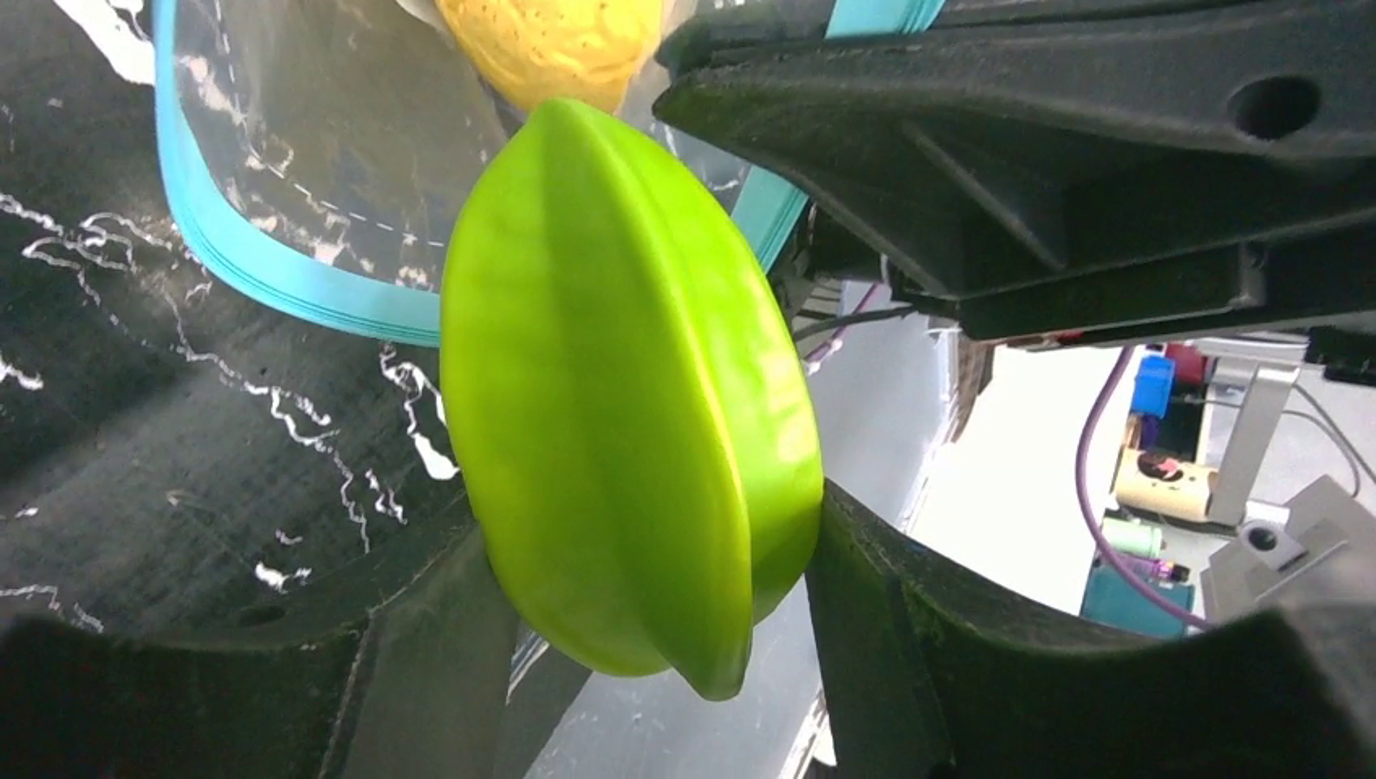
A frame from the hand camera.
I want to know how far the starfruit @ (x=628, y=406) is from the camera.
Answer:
9.5 cm.
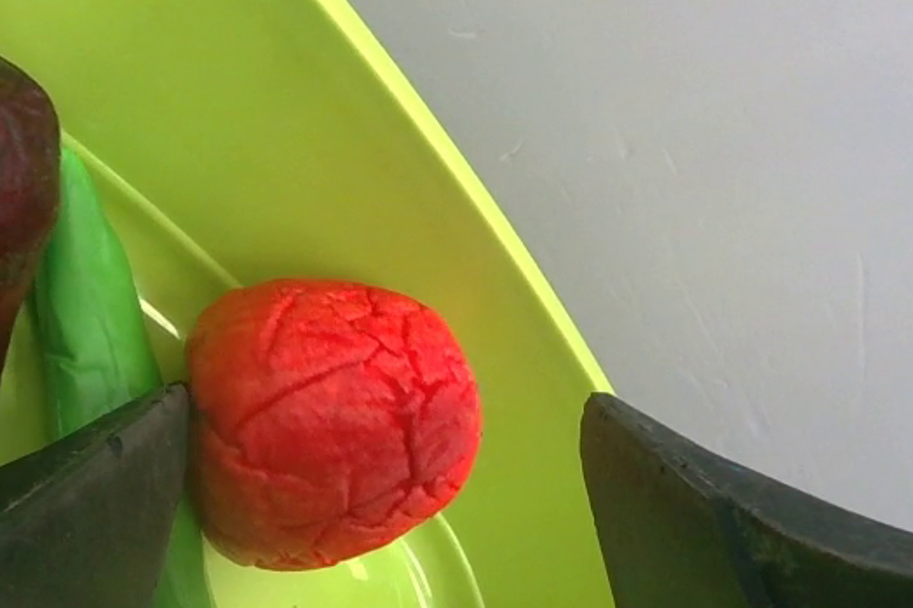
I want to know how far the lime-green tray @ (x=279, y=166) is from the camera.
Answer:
16.4 cm.
